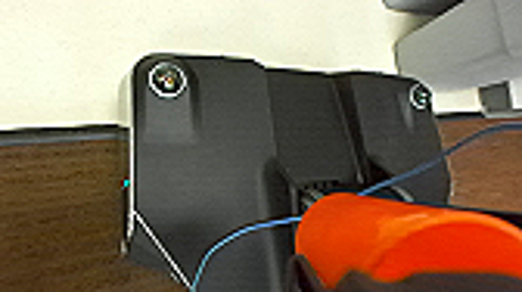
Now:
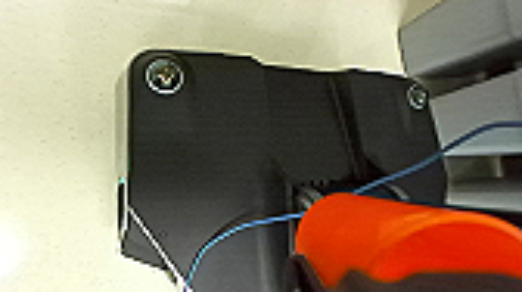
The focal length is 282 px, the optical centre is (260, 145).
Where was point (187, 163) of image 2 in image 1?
[191, 166]
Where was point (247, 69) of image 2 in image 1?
[249, 72]
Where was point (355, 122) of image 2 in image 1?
[358, 124]
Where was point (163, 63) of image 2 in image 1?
[166, 66]
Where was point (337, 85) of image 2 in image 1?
[339, 88]
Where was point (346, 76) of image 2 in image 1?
[348, 77]
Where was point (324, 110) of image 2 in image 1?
[327, 112]
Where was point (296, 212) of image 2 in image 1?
[299, 215]
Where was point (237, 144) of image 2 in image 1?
[241, 147]
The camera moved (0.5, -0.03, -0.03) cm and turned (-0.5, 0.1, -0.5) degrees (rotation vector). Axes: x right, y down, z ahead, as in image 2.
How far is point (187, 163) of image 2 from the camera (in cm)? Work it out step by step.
In image 1: (191, 166)
Lens distortion: small
Without the rotation = (191, 166) rotated by (0.5, -0.1, 0.5) degrees = (190, 163)
Disparity in x = 190 - 187 = 3 px, too small to triangulate
Estimated depth ≈ 42.3 cm
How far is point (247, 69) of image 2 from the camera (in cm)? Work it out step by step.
In image 1: (249, 72)
Lens distortion: small
Without the rotation = (249, 72) rotated by (0.5, -0.1, 0.5) degrees = (249, 69)
Disparity in x = 249 - 247 = 2 px, too small to triangulate
Estimated depth ≈ 49.2 cm
